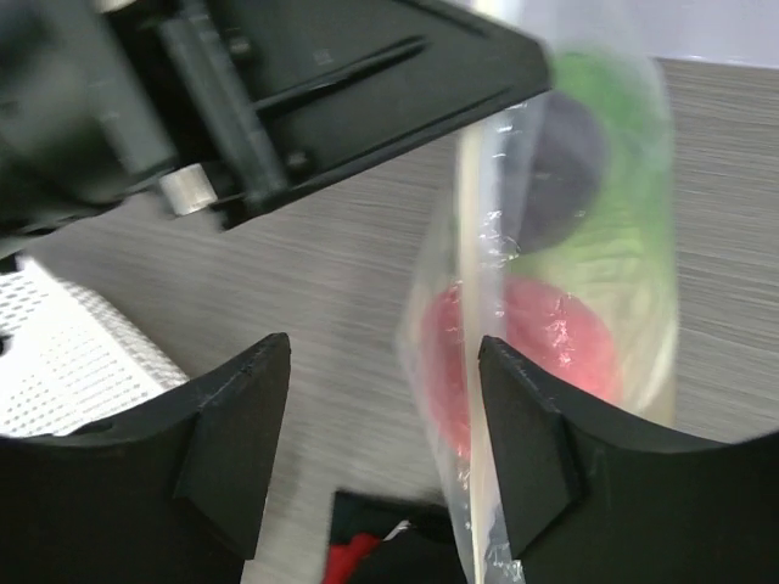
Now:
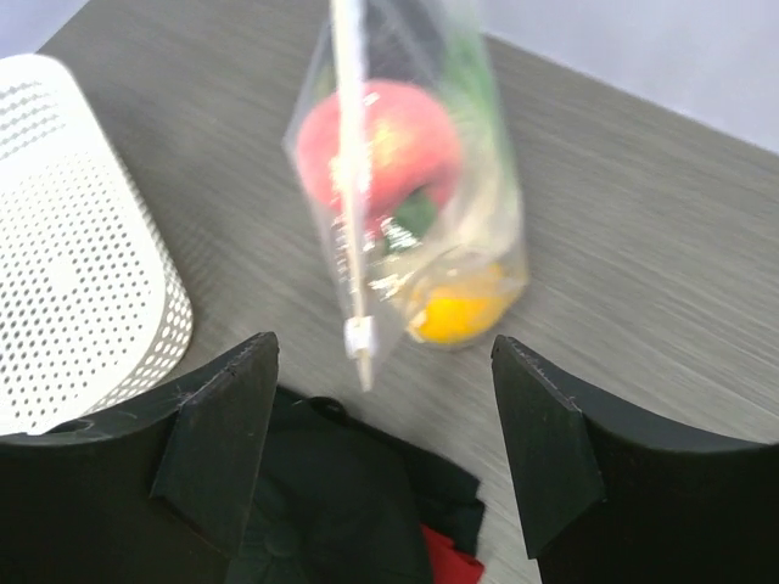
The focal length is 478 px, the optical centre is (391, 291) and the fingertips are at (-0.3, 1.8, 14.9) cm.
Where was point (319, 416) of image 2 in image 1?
[428, 541]
